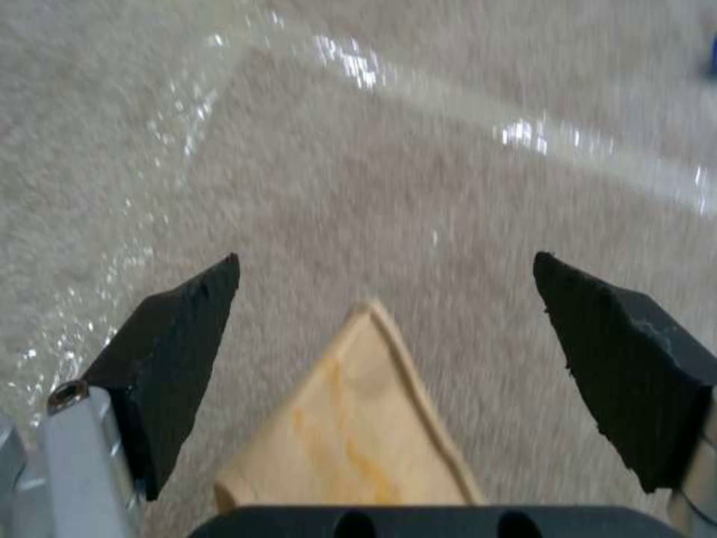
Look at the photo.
In this image, the depth of the crumpled brown paper bag near (359, 435) is roughly 13 centimeters.
In this image, the depth of point (682, 104) is roughly 40 centimeters.
In this image, the depth of point (691, 257) is roughly 31 centimeters.
In this image, the depth of point (319, 53) is roughly 33 centimeters.
In this image, the depth of point (54, 443) is roughly 6 centimeters.
In this image, the depth of point (269, 388) is roughly 21 centimeters.
From the viewpoint of this photo, point (207, 189) is 25 centimeters away.
Measured from the camera, point (503, 38) is 39 centimeters away.
